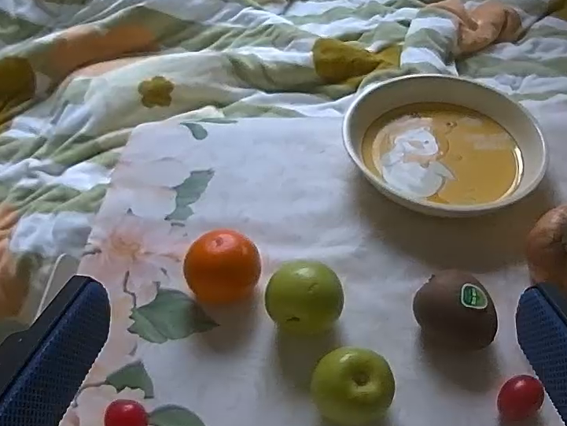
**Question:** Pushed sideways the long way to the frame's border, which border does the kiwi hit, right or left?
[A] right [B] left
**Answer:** B

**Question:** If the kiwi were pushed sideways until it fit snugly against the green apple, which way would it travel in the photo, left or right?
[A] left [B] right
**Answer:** A

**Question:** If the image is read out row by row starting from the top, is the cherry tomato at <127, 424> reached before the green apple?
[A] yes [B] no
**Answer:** B

